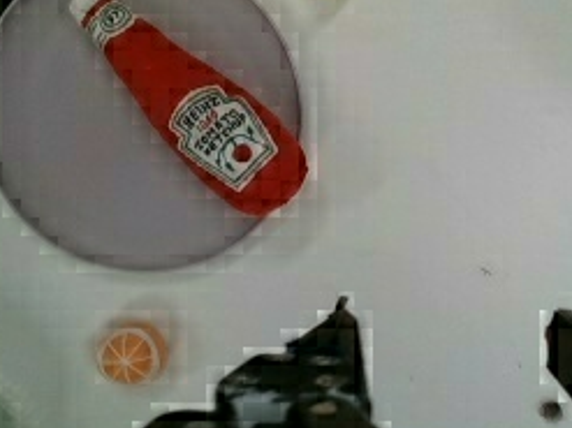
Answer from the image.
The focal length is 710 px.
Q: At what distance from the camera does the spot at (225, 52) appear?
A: Around 57.5 cm.
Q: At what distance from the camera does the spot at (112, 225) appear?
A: Around 58.4 cm.
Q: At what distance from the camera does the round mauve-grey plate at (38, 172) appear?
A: Around 58.5 cm.
